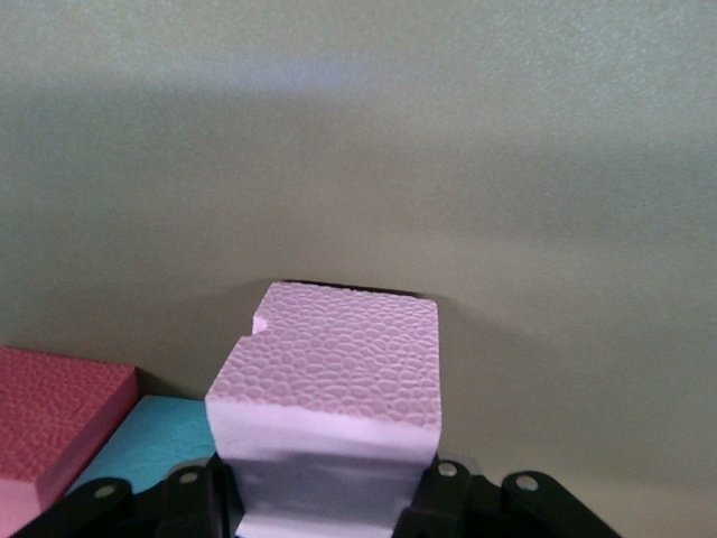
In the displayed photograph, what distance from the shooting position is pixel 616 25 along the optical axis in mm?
126

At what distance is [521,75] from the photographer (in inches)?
5.23

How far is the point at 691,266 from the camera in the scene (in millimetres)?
154

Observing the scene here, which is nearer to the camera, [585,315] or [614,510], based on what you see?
[585,315]

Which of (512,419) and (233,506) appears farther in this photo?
(512,419)

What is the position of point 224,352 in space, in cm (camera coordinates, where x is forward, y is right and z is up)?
(17.9, -5.7, -3.4)

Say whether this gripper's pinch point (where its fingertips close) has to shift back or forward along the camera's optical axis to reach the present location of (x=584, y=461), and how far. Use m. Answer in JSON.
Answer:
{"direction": "forward", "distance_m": 0.027}

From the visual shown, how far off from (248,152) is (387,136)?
0.155 ft

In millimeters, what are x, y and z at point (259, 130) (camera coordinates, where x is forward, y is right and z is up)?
(143, -34, 47)

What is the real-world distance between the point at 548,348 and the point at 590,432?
0.05 metres

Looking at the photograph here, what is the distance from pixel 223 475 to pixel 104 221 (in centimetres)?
10.2

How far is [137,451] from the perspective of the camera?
161mm

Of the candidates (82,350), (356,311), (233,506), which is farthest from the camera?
(82,350)

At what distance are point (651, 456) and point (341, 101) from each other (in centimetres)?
19.7

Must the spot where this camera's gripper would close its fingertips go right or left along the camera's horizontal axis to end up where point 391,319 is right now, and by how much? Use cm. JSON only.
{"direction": "right", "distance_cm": 2.1}

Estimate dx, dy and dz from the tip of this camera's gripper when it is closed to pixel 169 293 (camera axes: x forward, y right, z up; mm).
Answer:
(6, -64, 51)

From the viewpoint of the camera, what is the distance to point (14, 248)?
0.543ft

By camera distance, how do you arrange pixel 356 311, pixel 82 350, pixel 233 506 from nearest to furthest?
pixel 233 506 → pixel 356 311 → pixel 82 350

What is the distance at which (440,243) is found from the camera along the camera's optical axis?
156 mm

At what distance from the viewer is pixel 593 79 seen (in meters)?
0.13

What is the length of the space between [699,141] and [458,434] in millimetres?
140

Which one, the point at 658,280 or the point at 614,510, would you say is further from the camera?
the point at 614,510

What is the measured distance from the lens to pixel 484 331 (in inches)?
6.63

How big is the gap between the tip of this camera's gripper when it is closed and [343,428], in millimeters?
63

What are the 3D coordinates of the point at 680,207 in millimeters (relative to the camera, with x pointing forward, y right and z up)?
(146, 109, 21)

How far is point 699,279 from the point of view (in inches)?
6.11

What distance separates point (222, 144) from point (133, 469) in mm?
119
